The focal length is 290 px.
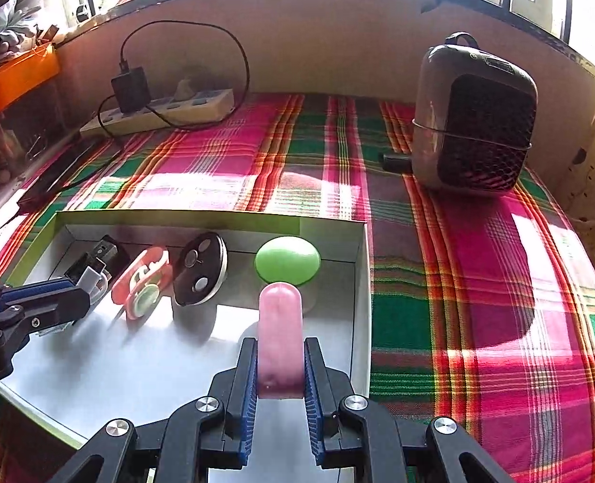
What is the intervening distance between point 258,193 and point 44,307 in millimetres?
181

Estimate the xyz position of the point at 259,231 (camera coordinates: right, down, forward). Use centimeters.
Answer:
(-2.3, -0.6, 17.7)

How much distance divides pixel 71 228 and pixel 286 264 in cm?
19.6

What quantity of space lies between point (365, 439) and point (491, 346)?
0.441 ft

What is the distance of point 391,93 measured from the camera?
1.361 feet

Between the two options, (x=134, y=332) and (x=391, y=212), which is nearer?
(x=134, y=332)

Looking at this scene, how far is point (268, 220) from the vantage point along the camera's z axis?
6.74 inches

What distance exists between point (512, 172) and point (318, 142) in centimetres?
20.2

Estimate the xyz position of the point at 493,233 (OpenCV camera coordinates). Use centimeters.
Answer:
(17.0, -1.2, 21.4)

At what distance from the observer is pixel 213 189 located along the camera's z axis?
0.812 ft

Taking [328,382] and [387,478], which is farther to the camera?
[328,382]

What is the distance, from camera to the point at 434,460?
5.2 centimetres

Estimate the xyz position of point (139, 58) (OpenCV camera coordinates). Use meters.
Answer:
(-0.268, -0.337, 0.392)

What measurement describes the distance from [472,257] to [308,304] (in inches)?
5.16

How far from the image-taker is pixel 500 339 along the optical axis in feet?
0.482

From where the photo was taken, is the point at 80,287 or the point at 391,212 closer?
the point at 80,287

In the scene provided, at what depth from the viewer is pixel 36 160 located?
37.8 centimetres

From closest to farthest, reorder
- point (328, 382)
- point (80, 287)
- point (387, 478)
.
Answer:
point (387, 478) < point (328, 382) < point (80, 287)

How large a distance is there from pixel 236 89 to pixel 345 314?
0.428m

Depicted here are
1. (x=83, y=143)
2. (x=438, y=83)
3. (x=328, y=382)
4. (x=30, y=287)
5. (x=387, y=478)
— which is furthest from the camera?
(x=83, y=143)

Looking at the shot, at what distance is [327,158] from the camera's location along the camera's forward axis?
0.281 m

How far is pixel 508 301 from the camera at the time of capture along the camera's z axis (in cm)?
16.6

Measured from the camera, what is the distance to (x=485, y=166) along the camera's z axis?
208 mm
